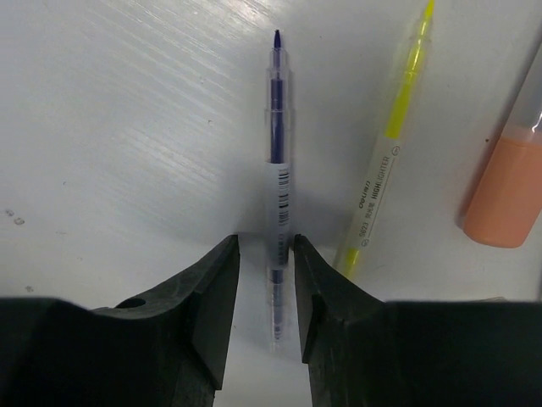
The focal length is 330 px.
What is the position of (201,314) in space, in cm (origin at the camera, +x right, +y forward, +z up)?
(-1.8, 7.7, -2.6)

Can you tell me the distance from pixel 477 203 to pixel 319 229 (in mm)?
62

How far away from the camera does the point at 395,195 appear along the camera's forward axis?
0.14m

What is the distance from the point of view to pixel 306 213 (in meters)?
0.14

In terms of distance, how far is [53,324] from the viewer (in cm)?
3.3

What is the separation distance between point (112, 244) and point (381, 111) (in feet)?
0.43

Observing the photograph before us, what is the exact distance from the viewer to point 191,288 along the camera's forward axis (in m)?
0.09

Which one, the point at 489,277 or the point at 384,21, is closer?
the point at 384,21

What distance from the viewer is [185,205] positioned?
14.3 cm

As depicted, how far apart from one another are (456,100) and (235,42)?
0.08 metres

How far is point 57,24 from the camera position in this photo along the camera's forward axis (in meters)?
0.12

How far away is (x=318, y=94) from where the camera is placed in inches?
4.83

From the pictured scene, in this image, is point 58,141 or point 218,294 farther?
point 58,141

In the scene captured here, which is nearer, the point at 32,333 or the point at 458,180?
the point at 32,333

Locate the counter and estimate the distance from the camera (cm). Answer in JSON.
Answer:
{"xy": [127, 127], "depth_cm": 13.0}

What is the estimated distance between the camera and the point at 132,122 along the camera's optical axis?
0.13 m

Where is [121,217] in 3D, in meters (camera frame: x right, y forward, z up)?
(-0.069, 0.146, -0.007)
